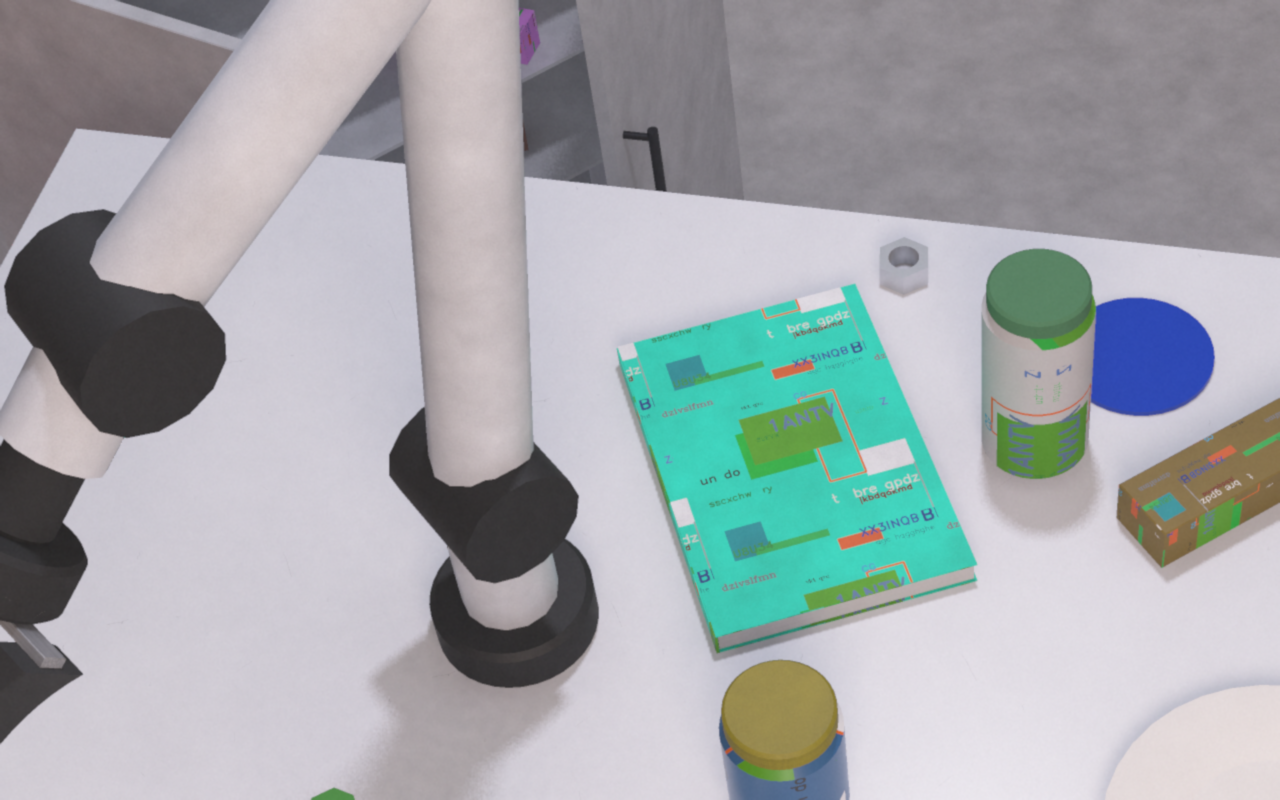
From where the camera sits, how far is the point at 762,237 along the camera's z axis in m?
1.66

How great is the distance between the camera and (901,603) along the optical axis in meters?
1.45

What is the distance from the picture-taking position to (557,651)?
1.43 metres

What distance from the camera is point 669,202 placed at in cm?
168.6

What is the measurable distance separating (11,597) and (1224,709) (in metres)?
0.67

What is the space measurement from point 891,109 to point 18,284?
196.9 centimetres

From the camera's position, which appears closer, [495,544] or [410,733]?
[495,544]

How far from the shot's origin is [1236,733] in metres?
1.36

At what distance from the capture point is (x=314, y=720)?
144.5cm

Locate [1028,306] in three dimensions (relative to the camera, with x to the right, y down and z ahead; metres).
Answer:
(0.224, -0.054, 1.394)

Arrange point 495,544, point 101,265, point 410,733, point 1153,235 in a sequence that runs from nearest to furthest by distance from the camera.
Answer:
point 101,265 → point 495,544 → point 410,733 → point 1153,235

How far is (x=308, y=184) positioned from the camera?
173.6cm

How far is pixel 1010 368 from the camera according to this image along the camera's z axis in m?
1.42

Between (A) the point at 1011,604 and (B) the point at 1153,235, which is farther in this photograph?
(B) the point at 1153,235

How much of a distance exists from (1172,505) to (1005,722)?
0.17 metres

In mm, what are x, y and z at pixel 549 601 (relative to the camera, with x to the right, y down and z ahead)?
(-54, 120, 1432)

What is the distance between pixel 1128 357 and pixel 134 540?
2.127 feet
